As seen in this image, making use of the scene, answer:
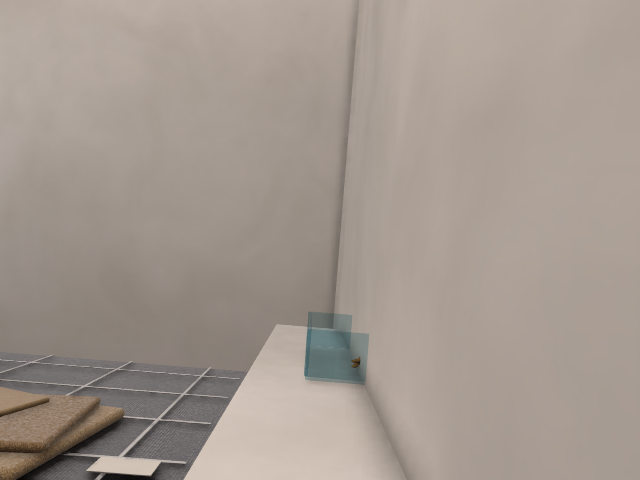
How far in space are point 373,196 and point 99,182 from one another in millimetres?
1207

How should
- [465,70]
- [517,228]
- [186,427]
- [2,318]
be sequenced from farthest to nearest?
[2,318] → [186,427] → [465,70] → [517,228]

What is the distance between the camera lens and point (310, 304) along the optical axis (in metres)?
1.553

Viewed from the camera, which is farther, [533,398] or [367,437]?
[367,437]

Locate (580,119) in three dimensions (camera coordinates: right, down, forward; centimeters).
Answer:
(9.7, -4.5, 16.4)

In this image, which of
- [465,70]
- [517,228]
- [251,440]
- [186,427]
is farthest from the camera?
[186,427]

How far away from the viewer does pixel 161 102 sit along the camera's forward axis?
1.588 m

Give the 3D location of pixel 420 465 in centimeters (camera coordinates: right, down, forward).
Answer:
(7.6, 17.1, 33.3)

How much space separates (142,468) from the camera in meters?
0.558

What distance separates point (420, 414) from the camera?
1.132 ft

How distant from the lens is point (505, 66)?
0.779 feet

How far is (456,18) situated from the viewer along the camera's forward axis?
0.338 meters

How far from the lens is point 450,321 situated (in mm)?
292

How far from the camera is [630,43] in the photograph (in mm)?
140

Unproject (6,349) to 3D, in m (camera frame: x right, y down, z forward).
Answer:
(-1.083, 0.378, 1.521)

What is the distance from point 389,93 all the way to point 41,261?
142.6 cm

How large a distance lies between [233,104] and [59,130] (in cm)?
62.6

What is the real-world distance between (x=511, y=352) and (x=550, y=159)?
88 millimetres

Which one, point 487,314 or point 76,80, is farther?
point 76,80

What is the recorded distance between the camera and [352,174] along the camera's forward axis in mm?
1241

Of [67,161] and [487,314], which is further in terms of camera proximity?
[67,161]

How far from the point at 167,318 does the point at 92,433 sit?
3.007 ft

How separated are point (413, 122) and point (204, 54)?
136.5 cm
